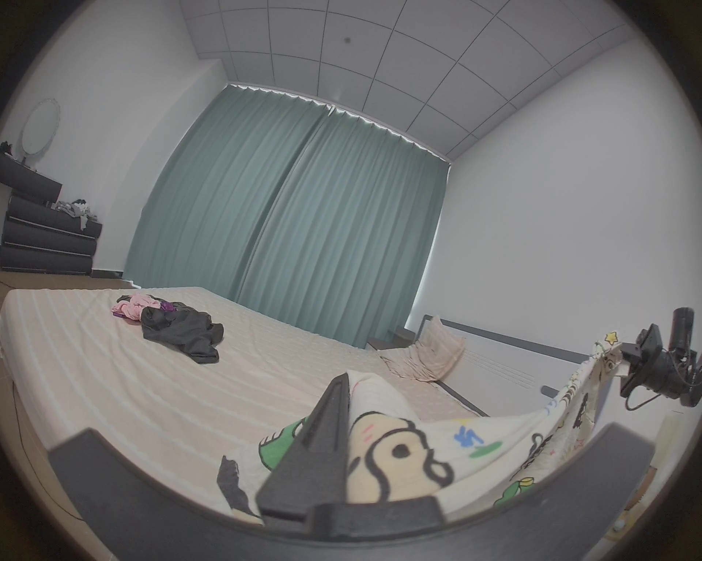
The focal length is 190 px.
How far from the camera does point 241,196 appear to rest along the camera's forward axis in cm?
164.4

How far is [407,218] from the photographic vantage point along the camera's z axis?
197.5cm

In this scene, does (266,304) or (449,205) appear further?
(449,205)

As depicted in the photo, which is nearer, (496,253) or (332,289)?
(496,253)

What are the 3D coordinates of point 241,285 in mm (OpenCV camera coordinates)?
(-1014, 45, 1624)

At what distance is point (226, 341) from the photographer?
710 mm

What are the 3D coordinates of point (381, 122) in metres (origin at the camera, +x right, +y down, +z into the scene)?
(0.389, -1.955, 1.899)

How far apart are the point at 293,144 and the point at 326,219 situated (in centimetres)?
96.1

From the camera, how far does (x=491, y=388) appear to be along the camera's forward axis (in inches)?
30.20

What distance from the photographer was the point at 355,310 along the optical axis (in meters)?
1.851

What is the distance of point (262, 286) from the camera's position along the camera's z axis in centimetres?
167.9

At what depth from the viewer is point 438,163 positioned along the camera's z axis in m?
2.083

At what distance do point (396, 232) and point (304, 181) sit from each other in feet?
3.591

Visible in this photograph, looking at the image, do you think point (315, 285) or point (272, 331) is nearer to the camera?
point (272, 331)

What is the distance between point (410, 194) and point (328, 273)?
4.225ft

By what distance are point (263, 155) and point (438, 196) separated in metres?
2.050

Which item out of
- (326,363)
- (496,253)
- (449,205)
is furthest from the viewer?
(449,205)

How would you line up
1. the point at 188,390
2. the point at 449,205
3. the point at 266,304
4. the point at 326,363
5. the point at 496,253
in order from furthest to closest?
the point at 449,205 → the point at 266,304 → the point at 496,253 → the point at 326,363 → the point at 188,390

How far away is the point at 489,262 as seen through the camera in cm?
113.3

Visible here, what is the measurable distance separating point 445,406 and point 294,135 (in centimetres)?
268.5

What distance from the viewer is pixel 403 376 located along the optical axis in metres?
1.117

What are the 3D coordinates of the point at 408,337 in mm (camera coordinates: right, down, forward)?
(559, 549, 1722)

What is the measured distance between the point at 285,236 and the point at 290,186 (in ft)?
1.732
